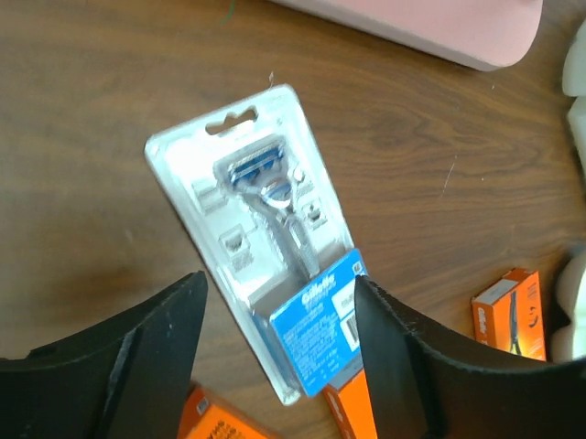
To close the gap between the orange pack at 507,310 and the white-and-blue blister razor pack at 241,171 by moving only the white-and-blue blister razor pack at 241,171, which way should the arm slide it in the image, right or left? Answer: right
Held up as a printed transparency and seen from its reverse side, which side of the orange pack at 507,310 would the white-and-blue blister razor pack at 241,171 be on, left or right? Answer: right
When a scanner sweeps this picture from top to bottom, does it reach the white-and-blue blister razor pack at 241,171 later than the orange pack at 507,310? Answer: no
